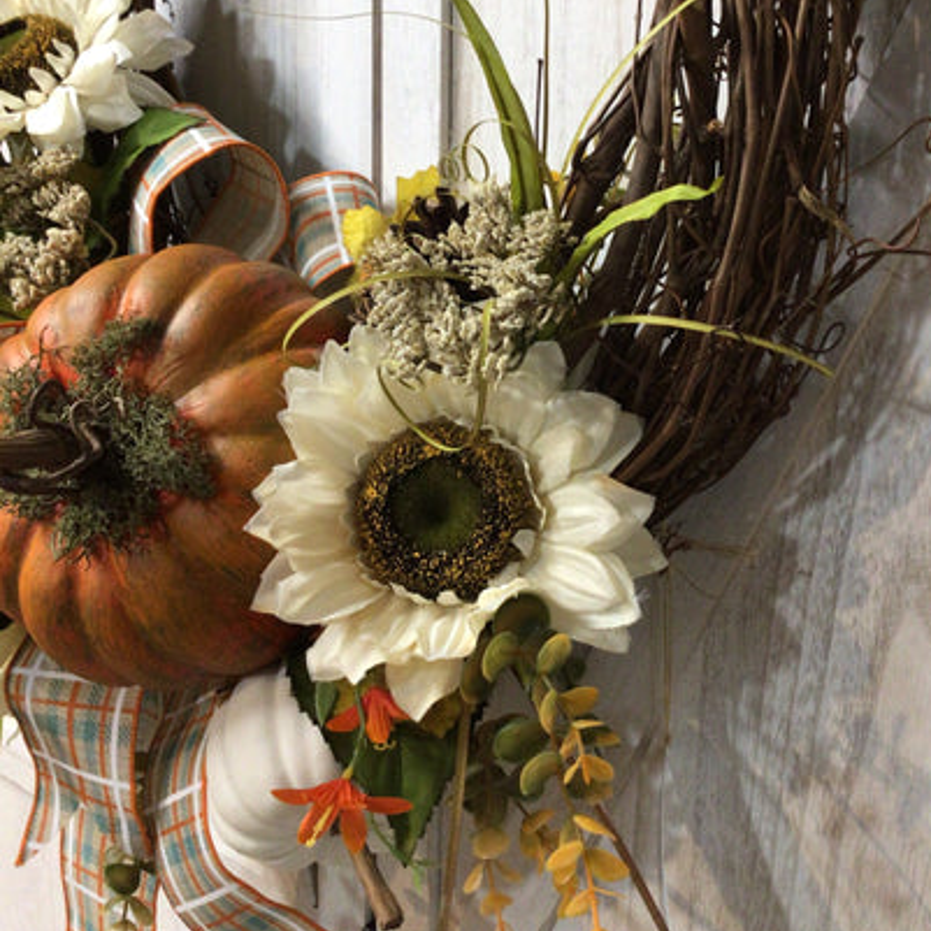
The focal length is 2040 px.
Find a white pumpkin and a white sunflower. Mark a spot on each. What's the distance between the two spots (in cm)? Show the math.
White pumpkin: at (261, 767), depth ≈ 81.6 cm
White sunflower: at (449, 516), depth ≈ 76.0 cm
Difference across the image ≈ 13.0 cm
Depth difference = 81.6 - 76.0 = 5.6 cm
Straight-line distance = √(difference across the image² + depth difference²) = √(13.0² + 5.6²) = 14.2 cm
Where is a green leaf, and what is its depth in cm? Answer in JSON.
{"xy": [504, 110], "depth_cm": 75.4}
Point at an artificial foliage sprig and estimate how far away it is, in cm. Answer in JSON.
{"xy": [532, 771], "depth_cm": 74.7}
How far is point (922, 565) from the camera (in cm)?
81.7
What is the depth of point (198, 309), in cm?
79.2
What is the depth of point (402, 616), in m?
0.759
